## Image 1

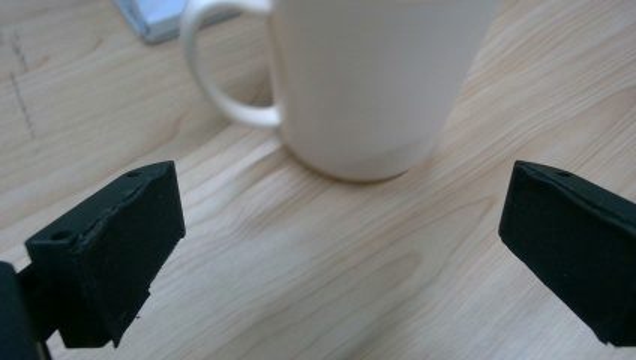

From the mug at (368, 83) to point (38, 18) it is 25.2 cm.
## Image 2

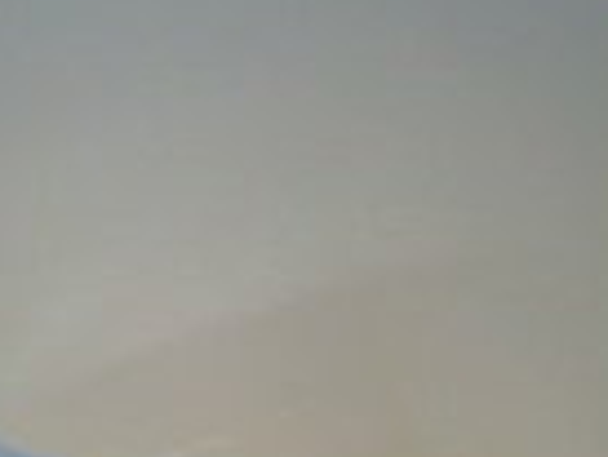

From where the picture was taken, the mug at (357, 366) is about 14.2 cm away.
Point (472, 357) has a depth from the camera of 13.2 cm.
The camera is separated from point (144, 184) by 12.5 cm.
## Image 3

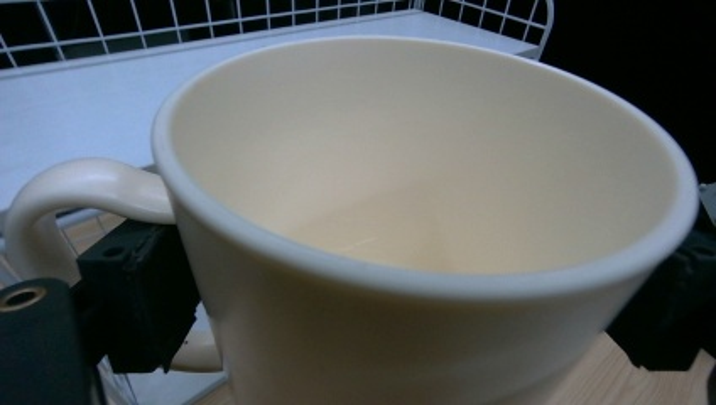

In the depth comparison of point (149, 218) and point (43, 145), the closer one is point (149, 218).
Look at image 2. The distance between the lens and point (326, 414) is 14.5 cm.
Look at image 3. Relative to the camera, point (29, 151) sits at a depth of 16.2 cm.
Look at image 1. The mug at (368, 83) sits 11.1 cm from the camera.
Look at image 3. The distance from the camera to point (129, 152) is 16.4 cm.
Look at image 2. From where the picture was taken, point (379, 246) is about 13.5 cm away.
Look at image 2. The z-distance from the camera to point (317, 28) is 12.3 cm.
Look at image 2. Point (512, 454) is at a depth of 12.9 cm.
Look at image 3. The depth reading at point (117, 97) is 20.6 cm.
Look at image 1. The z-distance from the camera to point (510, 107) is 18.8 cm.
